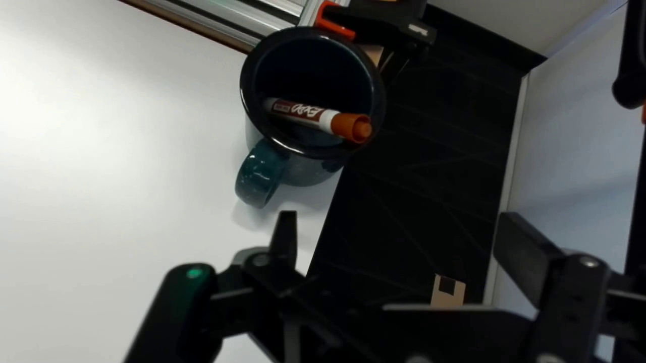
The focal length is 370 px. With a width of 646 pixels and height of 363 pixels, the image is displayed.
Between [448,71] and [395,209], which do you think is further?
[448,71]

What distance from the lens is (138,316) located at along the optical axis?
0.919 feet

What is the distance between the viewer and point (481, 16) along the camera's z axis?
4.397ft

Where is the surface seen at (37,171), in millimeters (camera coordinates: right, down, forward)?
(-227, -9, 292)

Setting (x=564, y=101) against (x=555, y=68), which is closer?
(x=564, y=101)

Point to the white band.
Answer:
(328, 121)

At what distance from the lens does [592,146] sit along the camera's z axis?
96.6 cm

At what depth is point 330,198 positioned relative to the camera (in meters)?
0.338

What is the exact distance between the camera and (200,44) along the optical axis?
0.349 m

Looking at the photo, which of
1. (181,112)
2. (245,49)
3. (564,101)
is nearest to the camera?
(181,112)

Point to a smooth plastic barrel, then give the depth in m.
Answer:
(297,112), 0.282 m

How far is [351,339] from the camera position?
7.7cm

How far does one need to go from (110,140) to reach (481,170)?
1205mm

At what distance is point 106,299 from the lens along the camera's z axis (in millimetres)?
278

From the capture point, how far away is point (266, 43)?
0.866ft

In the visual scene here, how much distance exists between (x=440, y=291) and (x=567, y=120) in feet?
2.095

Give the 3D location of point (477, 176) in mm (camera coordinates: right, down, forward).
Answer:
(518, -25, 1267)

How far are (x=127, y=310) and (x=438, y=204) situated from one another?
106.0 centimetres

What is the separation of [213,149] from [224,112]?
0.037 m
